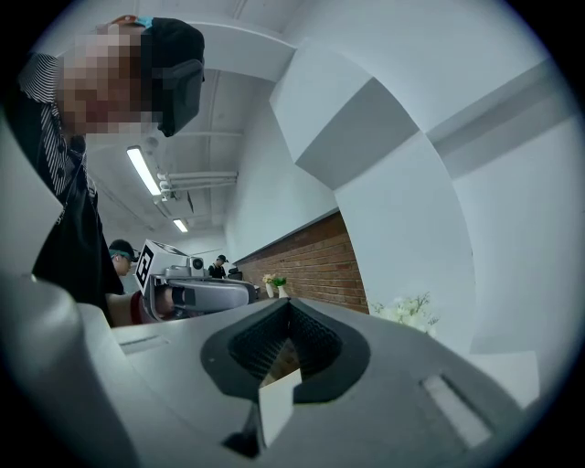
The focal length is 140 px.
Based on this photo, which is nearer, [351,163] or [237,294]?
[237,294]

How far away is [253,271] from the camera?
9.192 ft

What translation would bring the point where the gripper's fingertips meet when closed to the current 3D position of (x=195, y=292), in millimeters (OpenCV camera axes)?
(-91, 11, 14)

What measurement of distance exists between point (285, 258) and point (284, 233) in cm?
45.4

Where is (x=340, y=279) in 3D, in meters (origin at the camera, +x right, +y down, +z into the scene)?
(0.343, 0.319, 0.865)

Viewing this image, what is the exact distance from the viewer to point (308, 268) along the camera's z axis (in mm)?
1154

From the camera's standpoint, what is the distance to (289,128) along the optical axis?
0.51 metres

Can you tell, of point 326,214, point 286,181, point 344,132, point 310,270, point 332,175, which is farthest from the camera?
point 310,270

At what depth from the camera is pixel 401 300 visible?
14.69 inches

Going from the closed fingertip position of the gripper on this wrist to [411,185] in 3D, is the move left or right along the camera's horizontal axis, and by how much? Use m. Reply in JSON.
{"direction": "right", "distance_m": 0.362}

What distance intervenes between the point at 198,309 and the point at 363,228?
1.747 ft

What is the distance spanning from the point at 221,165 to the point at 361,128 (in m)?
2.50

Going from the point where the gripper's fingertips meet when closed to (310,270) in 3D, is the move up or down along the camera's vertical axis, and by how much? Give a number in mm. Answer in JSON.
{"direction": "down", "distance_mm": 274}

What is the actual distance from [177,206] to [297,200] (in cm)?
289.3

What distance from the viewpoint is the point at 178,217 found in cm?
288.3

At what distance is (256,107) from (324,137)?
1.41m

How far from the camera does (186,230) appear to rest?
13.184 feet

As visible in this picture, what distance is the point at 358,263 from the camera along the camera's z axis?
20.70 inches

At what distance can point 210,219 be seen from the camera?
4262mm

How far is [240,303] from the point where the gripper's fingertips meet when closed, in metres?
0.05

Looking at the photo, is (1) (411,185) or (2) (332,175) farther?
(2) (332,175)

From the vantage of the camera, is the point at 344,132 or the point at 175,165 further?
the point at 175,165

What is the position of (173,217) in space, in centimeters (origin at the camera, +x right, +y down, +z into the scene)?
(-281.4, -35.7, 275.0)

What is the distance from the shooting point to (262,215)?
1455mm

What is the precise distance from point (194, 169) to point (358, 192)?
2.79m

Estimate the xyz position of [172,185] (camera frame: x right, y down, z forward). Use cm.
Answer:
(-188.3, -75.3, 176.0)

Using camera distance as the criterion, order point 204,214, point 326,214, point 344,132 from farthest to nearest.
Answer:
point 204,214
point 326,214
point 344,132
